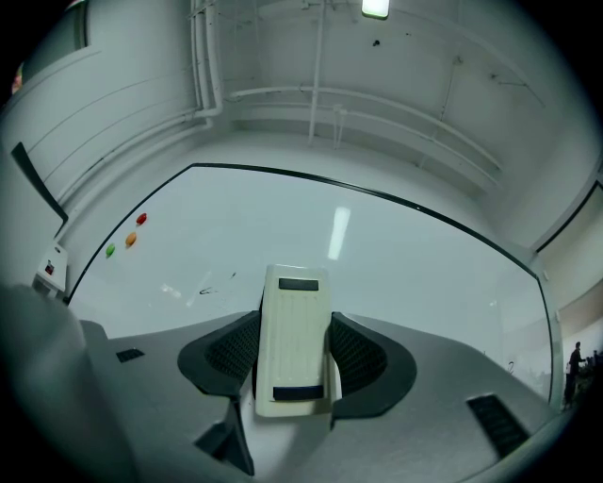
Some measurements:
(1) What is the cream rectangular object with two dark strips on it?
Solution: It looks like an eraser for wiping a board, held between the gripper's dark jaws.
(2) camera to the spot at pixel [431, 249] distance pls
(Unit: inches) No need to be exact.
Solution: 7 inches
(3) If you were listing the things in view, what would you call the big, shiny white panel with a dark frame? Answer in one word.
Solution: Whiteboard
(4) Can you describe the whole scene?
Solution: A gripper with dark jaws is holding a cream block in front of a large whiteboard. Red, orange and green pieces sit near the left side of the board. Pale walls, white pipes and a bright light can be seen in the room around it.
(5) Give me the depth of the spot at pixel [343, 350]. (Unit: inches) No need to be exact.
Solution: 3 inches
